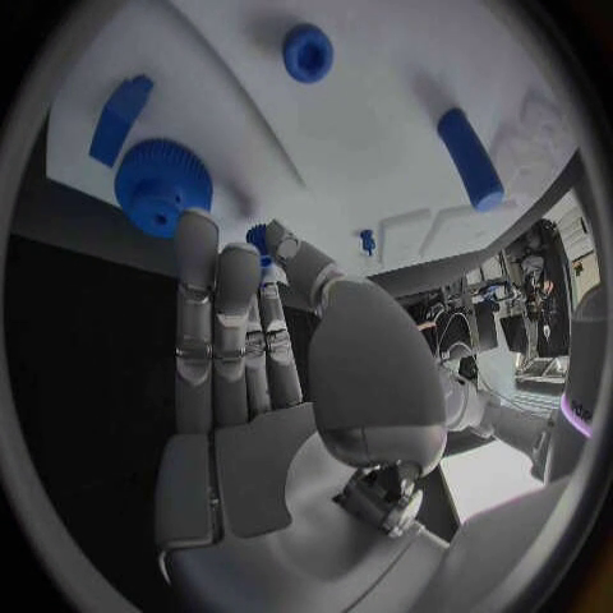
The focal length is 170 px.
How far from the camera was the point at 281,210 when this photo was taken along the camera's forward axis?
0.405ft

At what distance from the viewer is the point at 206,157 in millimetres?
71

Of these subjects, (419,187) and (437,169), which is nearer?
(437,169)

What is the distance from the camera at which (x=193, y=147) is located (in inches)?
2.47

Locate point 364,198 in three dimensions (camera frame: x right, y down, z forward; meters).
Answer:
(0.047, -0.065, 0.116)

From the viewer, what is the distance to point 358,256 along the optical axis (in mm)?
221

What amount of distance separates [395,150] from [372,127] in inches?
0.82

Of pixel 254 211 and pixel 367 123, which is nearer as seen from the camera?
pixel 367 123

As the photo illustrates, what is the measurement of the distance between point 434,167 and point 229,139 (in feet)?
0.398

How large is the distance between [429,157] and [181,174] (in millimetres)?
136

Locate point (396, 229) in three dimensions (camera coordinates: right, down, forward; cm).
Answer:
(9.3, -6.1, 14.9)

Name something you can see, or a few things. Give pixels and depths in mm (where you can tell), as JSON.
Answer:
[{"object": "blue gear", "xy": [162, 188], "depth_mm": 60}, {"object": "blue block", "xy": [121, 115]}, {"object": "round blue knob", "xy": [308, 52]}, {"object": "blue cylinder", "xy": [469, 158]}]

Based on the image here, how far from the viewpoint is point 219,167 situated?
79mm

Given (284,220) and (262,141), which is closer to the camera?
(262,141)

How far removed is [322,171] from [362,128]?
0.031 metres

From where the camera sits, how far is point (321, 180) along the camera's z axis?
95 millimetres

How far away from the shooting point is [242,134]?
0.065 meters

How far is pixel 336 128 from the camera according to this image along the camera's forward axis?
6.2 cm
